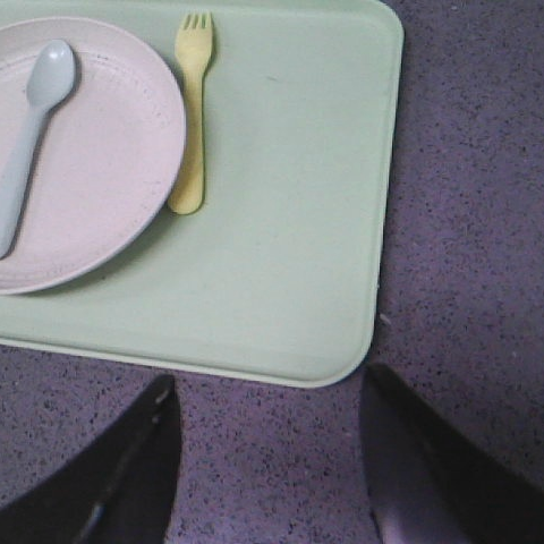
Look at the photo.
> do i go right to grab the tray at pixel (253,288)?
no
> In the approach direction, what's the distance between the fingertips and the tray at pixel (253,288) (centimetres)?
20 cm
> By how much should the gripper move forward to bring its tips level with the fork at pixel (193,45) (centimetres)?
31 cm
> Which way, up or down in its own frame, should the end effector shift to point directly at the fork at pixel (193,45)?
up
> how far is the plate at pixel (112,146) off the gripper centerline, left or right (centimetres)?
left: 10 cm
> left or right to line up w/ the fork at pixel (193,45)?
left
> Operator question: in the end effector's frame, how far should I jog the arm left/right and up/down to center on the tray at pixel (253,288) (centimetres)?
left: 1 cm, down: 6 cm
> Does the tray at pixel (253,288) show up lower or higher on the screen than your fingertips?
higher
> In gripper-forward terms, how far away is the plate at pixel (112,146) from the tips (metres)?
0.27 m
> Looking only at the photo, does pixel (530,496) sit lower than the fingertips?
yes
